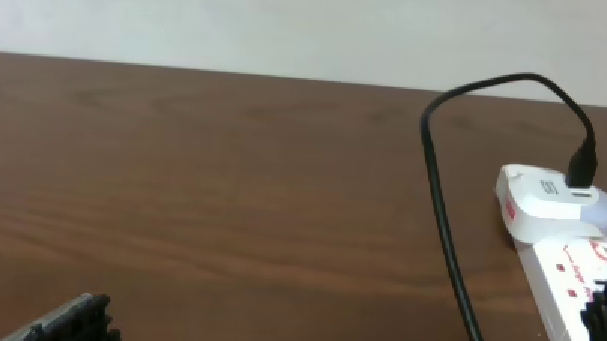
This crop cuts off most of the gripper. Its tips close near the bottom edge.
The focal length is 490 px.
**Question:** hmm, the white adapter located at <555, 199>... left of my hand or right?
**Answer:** Easy: right.

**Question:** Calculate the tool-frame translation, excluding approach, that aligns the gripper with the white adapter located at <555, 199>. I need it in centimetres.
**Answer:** It's 14.6 centimeters right and 9.2 centimeters down in the gripper's frame.

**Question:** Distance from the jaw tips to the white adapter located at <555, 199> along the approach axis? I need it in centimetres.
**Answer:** About 21.6 centimeters along the axis.

